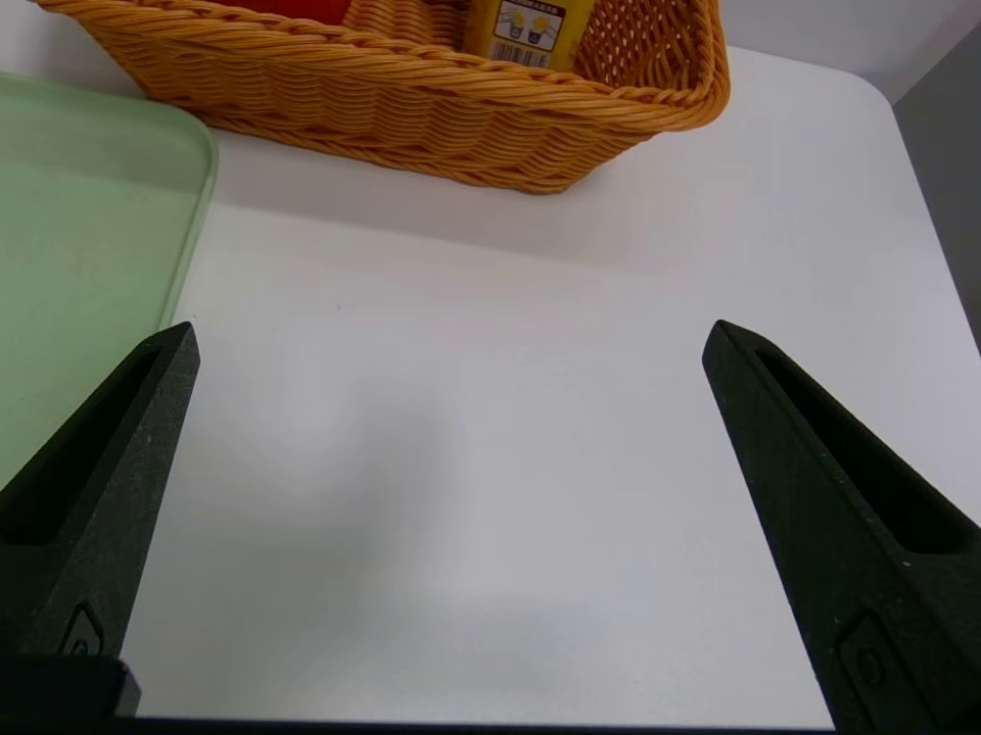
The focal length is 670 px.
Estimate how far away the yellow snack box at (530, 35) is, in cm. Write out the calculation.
Physical size ≈ 5.9 cm
Opposite edges: (466, 35), (581, 35)
Apparent size = 581 − 466 = 115 px
Distance = focal length × physical size / apparent size = 670 × 5.9 / 115 = 34.4 cm
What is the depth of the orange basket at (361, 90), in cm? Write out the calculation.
Physical size ≈ 26.0 cm
Opposite edges: (147, 96), (728, 96)
Apparent size = 728 − 147 = 581 px
Distance = focal length × physical size / apparent size = 670 × 26.0 / 581 = 30.0 cm
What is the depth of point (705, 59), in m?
0.276
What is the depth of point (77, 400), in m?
0.256
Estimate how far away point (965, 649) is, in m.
0.061
